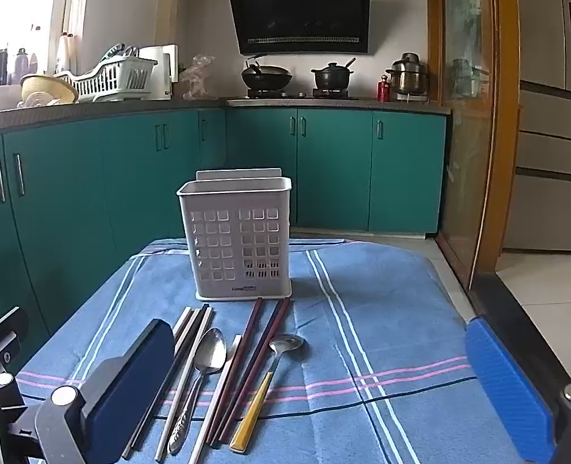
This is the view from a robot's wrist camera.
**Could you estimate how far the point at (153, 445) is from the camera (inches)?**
9.7 in

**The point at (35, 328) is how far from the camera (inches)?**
27.3 in

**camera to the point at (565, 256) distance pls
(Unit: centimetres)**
168.0 cm

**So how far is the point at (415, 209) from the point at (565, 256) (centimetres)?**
107.8 cm

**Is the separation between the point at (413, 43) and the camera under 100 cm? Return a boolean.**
False

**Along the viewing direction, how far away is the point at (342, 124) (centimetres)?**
185.3 cm

